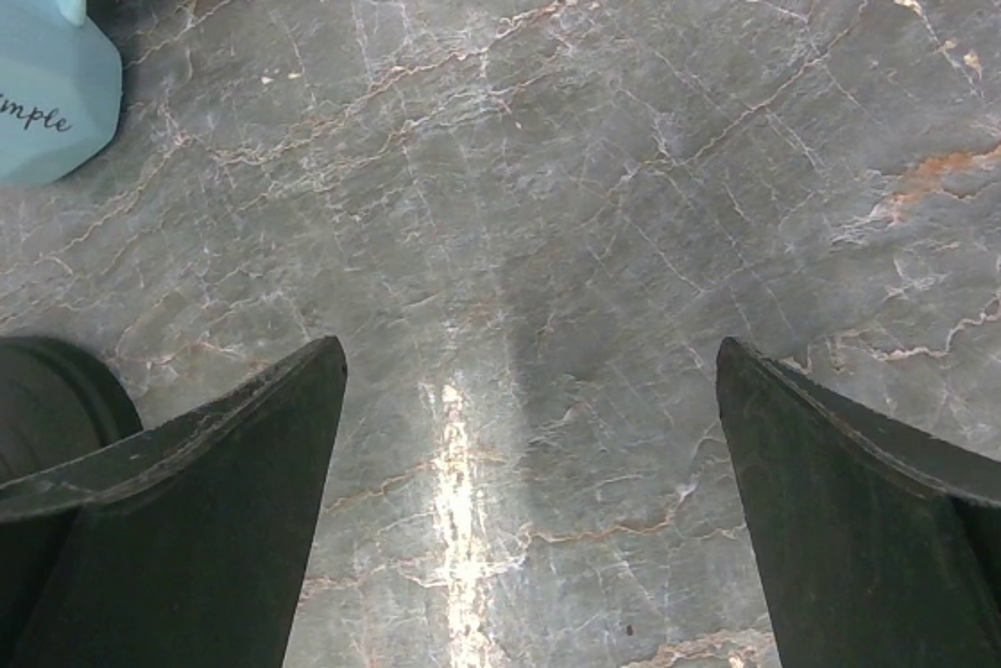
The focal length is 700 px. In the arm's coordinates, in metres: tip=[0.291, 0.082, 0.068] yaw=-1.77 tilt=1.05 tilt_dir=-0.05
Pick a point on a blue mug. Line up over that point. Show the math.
Blue mug: at (43, 67)
Where the gripper would land: (580, 360)
Gap right in the picture ≈ -0.154 m
Gap up in the picture ≈ 0.088 m
Picture right, in the arm's axes = (cos(yaw), sin(yaw)) = (cos(-1.77), sin(-1.77)) = (-0.198, -0.980)
Picture up, in the arm's axes = (-sin(yaw), cos(yaw)) = (0.980, -0.198)
Move = gap right * picture right + gap up * picture up = -0.154 * (-0.198, -0.980) + 0.088 * (0.980, -0.198) = (0.117, 0.133) m
Target = tip + move = (0.291, 0.082) + (0.117, 0.133) = (0.408, 0.215) m
Length of the move = sqrt(0.117^2 + 0.133^2) = 0.177 m
Lined up before moving (within 0.02 m)? 0.177 >= 0.02, so no
